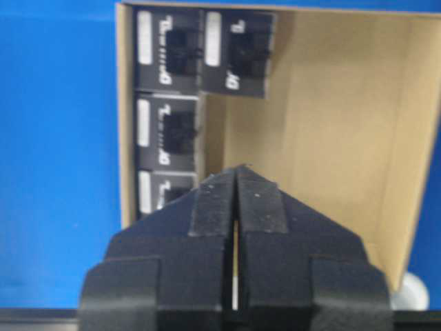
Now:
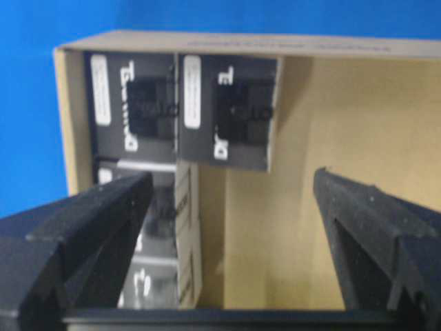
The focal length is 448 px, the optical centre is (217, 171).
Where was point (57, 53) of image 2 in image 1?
[119, 6]
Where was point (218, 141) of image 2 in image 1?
[230, 76]
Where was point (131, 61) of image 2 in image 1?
[168, 16]
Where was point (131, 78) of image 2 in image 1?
[169, 29]
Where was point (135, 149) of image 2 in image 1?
[167, 82]
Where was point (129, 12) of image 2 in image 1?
out of view
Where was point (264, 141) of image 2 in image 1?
[263, 75]
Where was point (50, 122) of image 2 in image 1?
[86, 73]
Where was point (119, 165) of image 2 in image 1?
[154, 95]
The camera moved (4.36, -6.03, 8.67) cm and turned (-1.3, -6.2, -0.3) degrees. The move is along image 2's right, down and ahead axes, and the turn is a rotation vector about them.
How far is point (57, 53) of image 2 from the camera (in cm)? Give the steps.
Match in image 1: (119, 6)
Lens distortion: small
Without the rotation = (119, 6) rotated by (1.3, 6.2, 0.3) degrees = (169, -3)
Disparity in x = 169 - 57 = 112 px
Pixels from centre = 169 - 217 = -48 px
Depth = (focal length · move right - pixels from centre · move ahead) / disparity = (448 · 4.36 - (-48) · 8.67) / 112 = (1953.28 - (-416.16)) / 112 = 2369.44 / 112 = 21.2 cm
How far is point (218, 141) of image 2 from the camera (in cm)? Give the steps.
Match in image 1: (230, 76)
Lens distortion: small
Without the rotation = (230, 76) rotated by (1.3, 6.2, 0.3) degrees = (280, 65)
Disparity in y = 65 - 141 = -76 px
Pixels from centre = 65 - 171 = -106 px
Depth = (focal length · move down - pixels from centre · move ahead) / disparity = (448 · (-6.03) - (-106) · 8.67) / (-76) = (-2701.44 - (-919.02)) / (-76) = -1782.42 / (-76) = 23.5 cm
